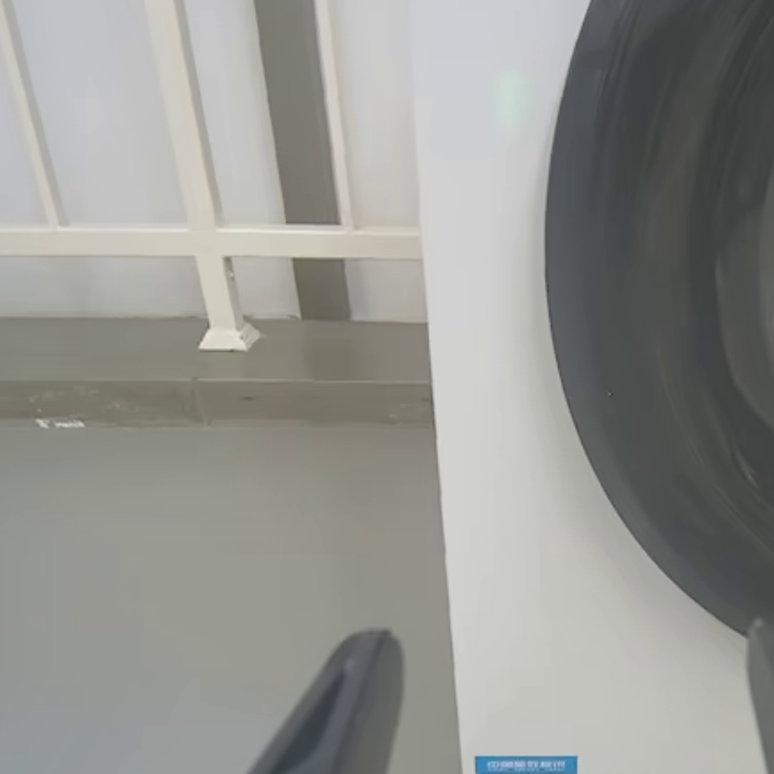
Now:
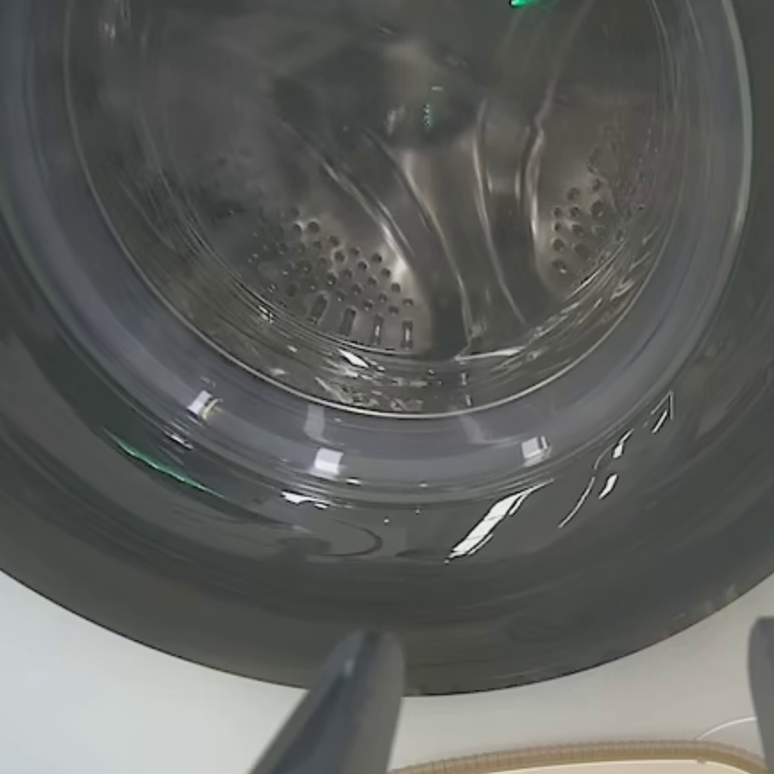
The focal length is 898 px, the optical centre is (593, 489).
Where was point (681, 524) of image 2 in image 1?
out of view
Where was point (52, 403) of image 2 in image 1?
[735, 411]
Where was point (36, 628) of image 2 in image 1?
[608, 610]
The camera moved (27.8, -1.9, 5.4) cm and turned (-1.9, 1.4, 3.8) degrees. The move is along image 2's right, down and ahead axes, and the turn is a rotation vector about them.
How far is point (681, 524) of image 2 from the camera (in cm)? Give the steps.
Same point in image 1: out of view, so can't triangulate
Depth ≈ 41.8 cm
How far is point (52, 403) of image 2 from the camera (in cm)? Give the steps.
Same point in image 1: (735, 411)
Lens distortion: small
With the camera's turn undone = (735, 411) rotated by (1.9, -1.4, -3.8) degrees = (707, 373)
Shift in x = 707 - 52 = 655 px
Pixels from centre = 707 - 593 = 114 px
Depth = (focal length * move right - pixels from centre * move ahead) / shift = (898 * 27.8 - 114 * 5.4) / 655 = (24964.4 - 615.6) / 655 = 24348.8 / 655 = 37.2 cm
